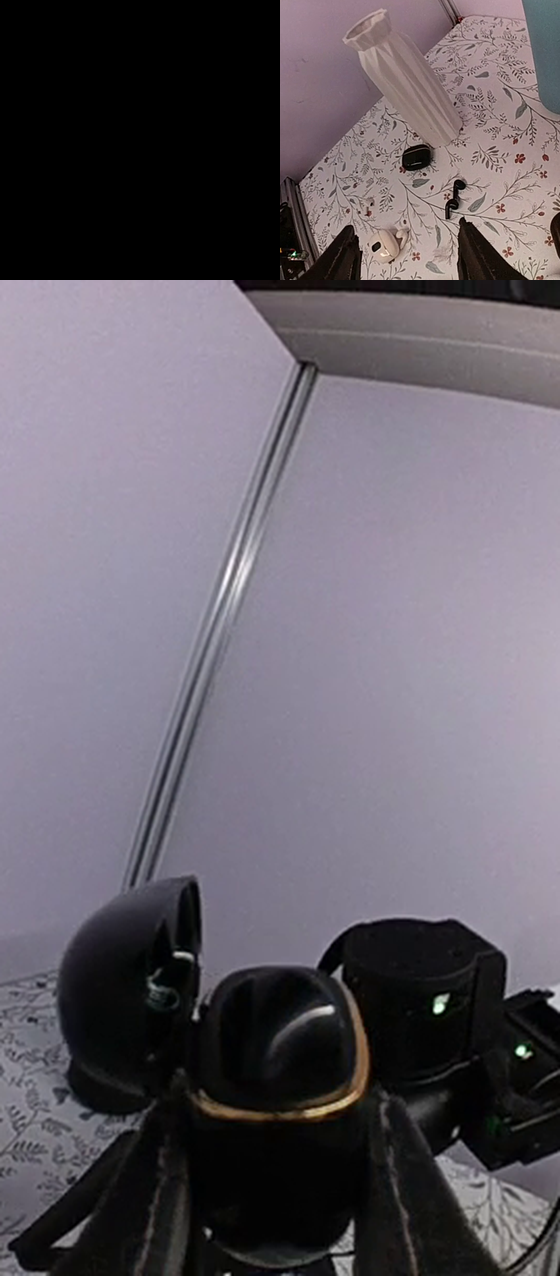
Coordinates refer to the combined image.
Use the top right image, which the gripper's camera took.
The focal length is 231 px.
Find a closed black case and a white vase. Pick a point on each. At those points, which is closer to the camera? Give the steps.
Closed black case: pixel (416, 156), depth ≈ 38.8 cm
White vase: pixel (404, 88), depth ≈ 30.6 cm
Compare the depths: 30.6 < 38.8
Closer to the camera: white vase
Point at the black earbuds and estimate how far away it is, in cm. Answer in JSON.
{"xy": [454, 197], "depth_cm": 32.2}
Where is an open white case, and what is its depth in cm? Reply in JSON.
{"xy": [384, 245], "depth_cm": 30.8}
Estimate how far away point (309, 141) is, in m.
0.617
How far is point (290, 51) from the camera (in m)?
0.507
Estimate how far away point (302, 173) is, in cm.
63.9
